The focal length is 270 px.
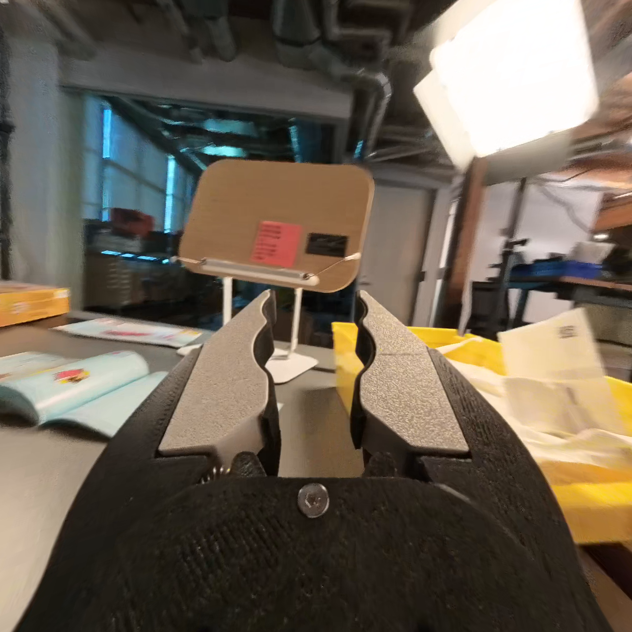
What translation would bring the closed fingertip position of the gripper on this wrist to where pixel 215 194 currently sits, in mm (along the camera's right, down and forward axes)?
(-195, -223, 363)

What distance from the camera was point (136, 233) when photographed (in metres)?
3.550

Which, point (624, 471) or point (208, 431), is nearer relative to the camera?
point (208, 431)

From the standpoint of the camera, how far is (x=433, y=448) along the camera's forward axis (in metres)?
0.063

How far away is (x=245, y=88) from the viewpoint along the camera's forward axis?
2582 millimetres

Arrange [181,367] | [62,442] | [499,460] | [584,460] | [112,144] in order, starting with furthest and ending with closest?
[112,144] → [62,442] → [584,460] → [181,367] → [499,460]

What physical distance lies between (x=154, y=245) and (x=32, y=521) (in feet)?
15.194

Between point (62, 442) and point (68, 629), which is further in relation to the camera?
point (62, 442)

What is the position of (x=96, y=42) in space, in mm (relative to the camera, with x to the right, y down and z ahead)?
(-2126, -2650, 2573)

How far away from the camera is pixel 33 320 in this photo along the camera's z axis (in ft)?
1.744

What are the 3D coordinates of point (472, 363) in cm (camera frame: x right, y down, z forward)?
(22.7, 6.9, 38.5)

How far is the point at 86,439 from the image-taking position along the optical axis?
229 mm

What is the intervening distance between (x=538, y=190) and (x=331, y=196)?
5.719m

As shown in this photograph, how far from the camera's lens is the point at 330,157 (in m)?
4.249

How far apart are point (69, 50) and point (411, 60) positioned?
331.1 cm

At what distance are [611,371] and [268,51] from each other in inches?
227.98

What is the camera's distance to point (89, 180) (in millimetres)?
3529

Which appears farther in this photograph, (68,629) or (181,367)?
(181,367)

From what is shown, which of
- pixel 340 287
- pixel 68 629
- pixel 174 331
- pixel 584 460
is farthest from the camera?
pixel 174 331

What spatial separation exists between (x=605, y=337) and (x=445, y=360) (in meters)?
6.529

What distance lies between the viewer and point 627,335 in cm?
447.3

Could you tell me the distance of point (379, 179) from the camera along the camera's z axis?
385.9 centimetres

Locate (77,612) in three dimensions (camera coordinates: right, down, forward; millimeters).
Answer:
(-34, 43, 38)

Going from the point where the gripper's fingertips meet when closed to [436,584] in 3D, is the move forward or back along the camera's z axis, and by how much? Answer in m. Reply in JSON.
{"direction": "back", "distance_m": 0.113}

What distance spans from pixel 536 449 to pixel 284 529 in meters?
0.214

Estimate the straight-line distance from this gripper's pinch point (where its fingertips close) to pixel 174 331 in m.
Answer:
0.542

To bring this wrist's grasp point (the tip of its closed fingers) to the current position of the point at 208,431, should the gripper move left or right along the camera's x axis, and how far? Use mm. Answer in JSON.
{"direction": "left", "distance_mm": 26}
